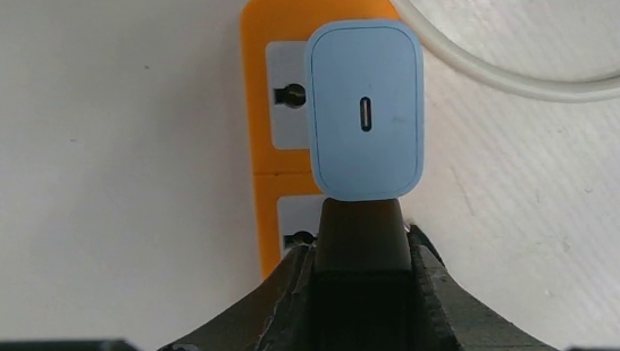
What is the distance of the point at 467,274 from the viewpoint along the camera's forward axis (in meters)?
0.202

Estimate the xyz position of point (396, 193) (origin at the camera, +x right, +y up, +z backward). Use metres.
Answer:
(0.021, -0.004, -0.119)

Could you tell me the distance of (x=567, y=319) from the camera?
203mm

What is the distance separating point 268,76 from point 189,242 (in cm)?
8.9

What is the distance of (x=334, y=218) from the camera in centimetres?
13.4

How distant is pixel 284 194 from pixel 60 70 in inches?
3.91

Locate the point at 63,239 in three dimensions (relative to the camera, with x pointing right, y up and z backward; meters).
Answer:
(-0.101, -0.027, -0.216)

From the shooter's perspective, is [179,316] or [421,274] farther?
[179,316]

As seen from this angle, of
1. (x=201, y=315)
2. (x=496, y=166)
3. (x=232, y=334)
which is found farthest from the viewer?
(x=201, y=315)

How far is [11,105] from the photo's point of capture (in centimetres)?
20.1

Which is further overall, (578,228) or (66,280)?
(66,280)

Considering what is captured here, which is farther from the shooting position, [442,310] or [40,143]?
[40,143]

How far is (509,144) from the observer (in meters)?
0.184

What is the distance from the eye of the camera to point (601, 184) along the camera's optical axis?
18.4 centimetres

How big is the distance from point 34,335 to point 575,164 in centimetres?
24.4

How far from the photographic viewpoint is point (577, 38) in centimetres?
17.1

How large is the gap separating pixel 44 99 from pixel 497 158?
0.571 feet

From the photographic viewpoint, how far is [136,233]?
0.212 m

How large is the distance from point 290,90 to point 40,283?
148 millimetres

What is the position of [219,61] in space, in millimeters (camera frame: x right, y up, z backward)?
(-32, 41, -188)

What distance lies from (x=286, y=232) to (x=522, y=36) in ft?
0.360

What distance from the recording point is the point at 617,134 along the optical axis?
7.01 inches

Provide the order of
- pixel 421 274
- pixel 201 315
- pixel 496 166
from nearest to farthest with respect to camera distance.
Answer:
pixel 421 274, pixel 496 166, pixel 201 315
